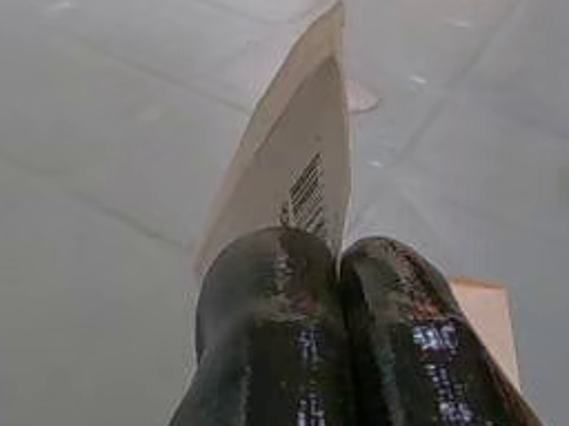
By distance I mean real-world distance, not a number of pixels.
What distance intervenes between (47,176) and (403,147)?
163 mm

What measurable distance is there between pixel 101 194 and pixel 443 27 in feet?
1.042

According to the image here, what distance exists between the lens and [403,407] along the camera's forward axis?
6.7 centimetres

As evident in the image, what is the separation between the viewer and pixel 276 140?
0.426 feet

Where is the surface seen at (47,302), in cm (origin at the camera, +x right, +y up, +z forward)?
(-7.6, -2.9, 28.6)

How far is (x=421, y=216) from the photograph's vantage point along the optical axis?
365 mm

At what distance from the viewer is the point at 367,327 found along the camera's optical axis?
0.076 m

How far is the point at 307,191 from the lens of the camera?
0.413 feet

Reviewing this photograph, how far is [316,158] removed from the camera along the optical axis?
125mm

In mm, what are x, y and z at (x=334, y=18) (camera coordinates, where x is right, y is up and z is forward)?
(7, 27, 123)

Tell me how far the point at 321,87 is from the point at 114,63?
35.6 cm

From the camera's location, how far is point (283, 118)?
129 mm

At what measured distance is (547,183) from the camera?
0.406 meters

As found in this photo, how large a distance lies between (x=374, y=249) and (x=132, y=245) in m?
0.237

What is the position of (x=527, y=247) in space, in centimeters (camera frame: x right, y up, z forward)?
(9.4, -1.3, 35.5)

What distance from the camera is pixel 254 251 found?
0.093 meters
